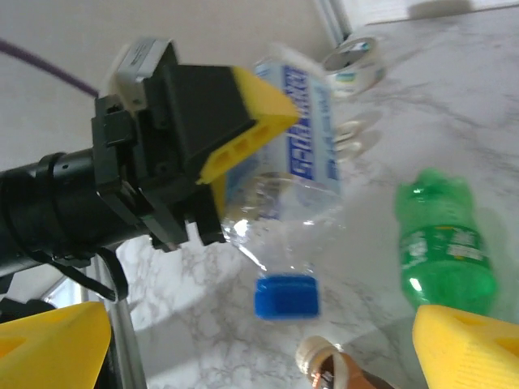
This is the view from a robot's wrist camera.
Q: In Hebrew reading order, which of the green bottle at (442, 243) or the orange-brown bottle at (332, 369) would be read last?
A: the orange-brown bottle
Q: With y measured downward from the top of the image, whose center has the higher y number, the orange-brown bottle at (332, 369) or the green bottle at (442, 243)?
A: the orange-brown bottle
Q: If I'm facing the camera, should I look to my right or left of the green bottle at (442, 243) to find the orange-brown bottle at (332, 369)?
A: right
